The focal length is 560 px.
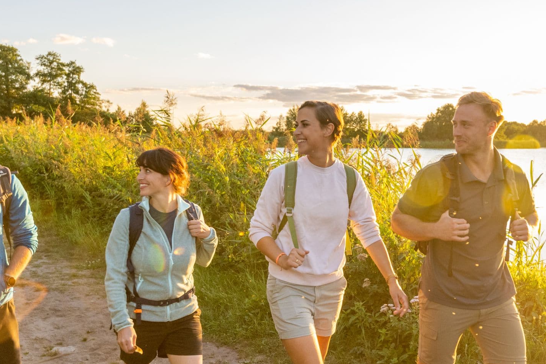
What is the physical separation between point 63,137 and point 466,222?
45.3ft

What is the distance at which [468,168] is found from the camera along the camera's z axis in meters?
3.17

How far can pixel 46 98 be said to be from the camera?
60637mm

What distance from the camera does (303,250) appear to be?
3.03 meters

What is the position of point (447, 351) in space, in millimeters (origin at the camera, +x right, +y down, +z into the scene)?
(1042, 1017, 3200)

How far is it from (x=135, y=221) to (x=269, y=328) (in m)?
3.01

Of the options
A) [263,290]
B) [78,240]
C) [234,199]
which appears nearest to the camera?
[263,290]

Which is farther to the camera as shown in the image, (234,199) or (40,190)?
(40,190)

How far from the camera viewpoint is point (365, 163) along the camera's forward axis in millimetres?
6837

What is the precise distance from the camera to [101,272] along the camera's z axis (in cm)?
867

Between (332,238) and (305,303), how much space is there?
16.1 inches

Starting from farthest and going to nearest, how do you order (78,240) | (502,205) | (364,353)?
(78,240) → (364,353) → (502,205)

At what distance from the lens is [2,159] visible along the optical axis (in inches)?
722

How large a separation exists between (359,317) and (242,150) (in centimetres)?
413

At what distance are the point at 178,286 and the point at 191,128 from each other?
23.4ft

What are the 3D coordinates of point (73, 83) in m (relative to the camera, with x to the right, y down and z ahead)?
(-20.87, -10.40, 63.75)

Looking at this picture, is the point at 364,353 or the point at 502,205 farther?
the point at 364,353

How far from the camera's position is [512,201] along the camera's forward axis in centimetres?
313

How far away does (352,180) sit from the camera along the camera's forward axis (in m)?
3.37

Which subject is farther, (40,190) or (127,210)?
(40,190)

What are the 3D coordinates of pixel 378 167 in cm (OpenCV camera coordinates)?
(131, -18, 673)

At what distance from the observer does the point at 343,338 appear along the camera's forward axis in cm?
559

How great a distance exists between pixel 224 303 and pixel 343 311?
5.55 feet
